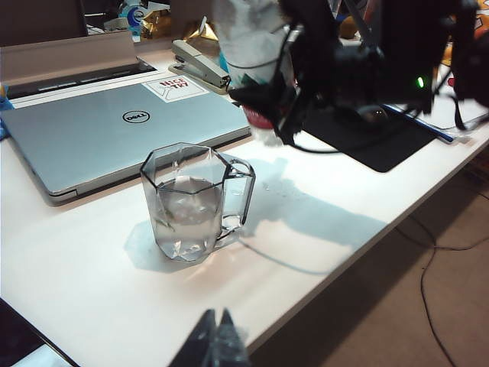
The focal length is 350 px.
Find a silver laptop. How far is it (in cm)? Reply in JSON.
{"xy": [115, 126], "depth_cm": 51.0}
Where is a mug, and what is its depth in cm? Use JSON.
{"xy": [192, 200], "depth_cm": 30.1}
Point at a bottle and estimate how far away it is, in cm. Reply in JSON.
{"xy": [248, 39], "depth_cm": 32.2}
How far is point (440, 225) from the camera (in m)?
1.54
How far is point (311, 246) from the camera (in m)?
0.40
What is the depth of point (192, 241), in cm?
34.1
